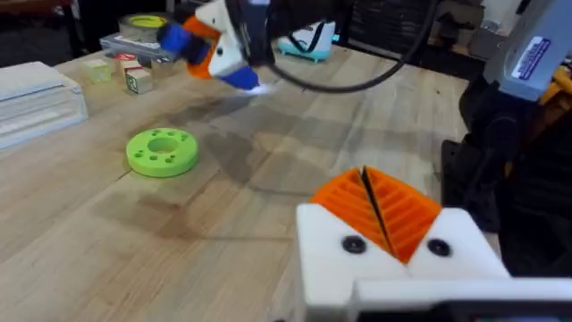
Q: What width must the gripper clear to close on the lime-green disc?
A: 9 centimetres.
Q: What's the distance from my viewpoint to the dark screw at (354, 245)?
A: 11 centimetres.
